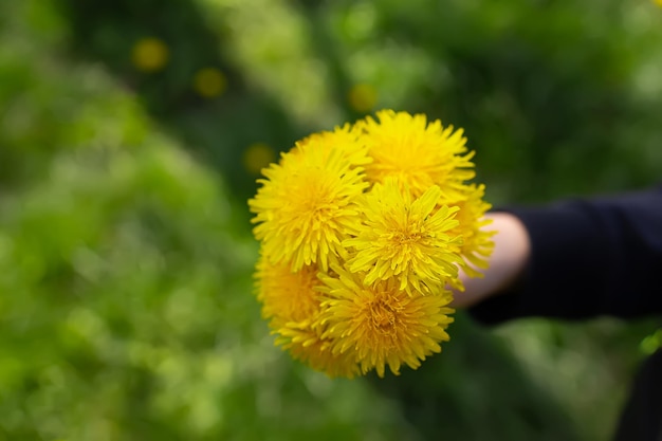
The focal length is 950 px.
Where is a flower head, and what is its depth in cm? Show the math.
Position in the image: (310, 200)
Edge pixels: (275, 262), (346, 131)
Apparent span = √((346 - 275)² + (262 - 131)²) = 149 px
Actual span ≈ 5.1 cm
Depth = focal length · actual span / apparent span = 950 · 5.1 / 149 = 32.5 cm
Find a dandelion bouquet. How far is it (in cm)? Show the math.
Position in the image: (367, 241)
Edge pixels: (316, 368), (420, 116)
Apparent span = √((420 - 316)² + (368 - 116)²) = 273 px
Actual span ≈ 9.3 cm
Depth = focal length · actual span / apparent span = 950 · 9.3 / 273 = 32.4 cm
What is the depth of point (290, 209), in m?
0.33
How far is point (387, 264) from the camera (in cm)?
30.9
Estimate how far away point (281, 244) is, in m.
0.33
